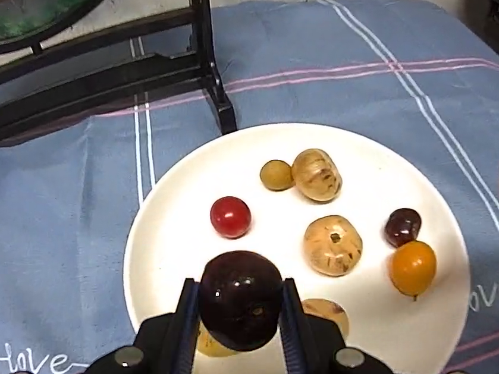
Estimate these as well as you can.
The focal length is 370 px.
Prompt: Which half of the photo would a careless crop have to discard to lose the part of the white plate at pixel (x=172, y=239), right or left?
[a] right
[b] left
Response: [b] left

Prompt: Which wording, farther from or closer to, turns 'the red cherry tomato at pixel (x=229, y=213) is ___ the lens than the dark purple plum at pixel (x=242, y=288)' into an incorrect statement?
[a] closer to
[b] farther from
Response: [a] closer to

